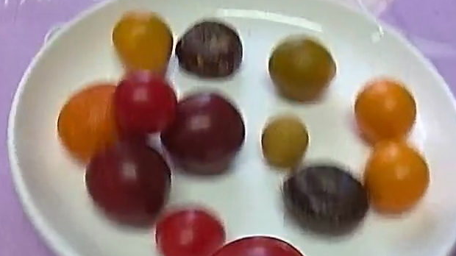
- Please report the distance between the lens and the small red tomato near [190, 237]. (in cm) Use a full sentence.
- The image puts the small red tomato near [190, 237] at a depth of 18.8cm.
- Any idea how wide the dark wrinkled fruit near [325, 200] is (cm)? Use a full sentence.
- The dark wrinkled fruit near [325, 200] has a width of 4.2cm.
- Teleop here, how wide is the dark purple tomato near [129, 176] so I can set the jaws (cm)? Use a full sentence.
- The breadth of the dark purple tomato near [129, 176] is about 3.8cm.
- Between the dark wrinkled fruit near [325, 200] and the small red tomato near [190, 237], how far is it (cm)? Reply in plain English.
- Straight-line distance, the small red tomato near [190, 237] to the dark wrinkled fruit near [325, 200]: 6.6cm.
